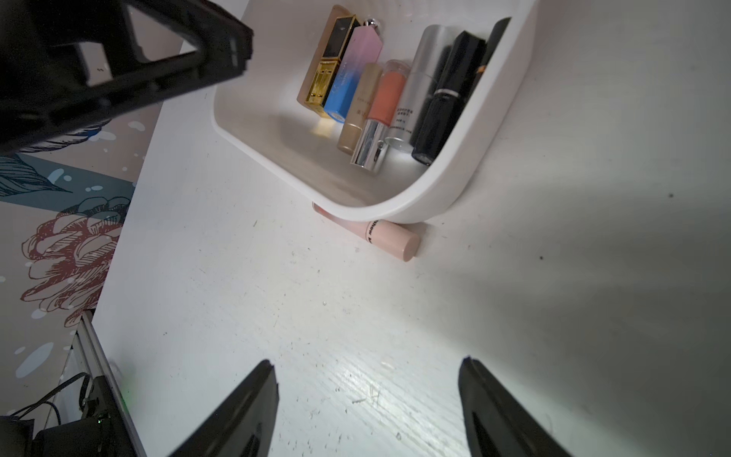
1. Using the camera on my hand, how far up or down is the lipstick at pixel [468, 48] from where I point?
Offset is 0.109 m up.
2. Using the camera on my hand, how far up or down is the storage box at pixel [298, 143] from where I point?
Offset is 0.042 m up.
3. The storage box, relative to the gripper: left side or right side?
Confirmed: left.
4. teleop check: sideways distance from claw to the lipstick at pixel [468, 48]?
Around 0.063 m right.
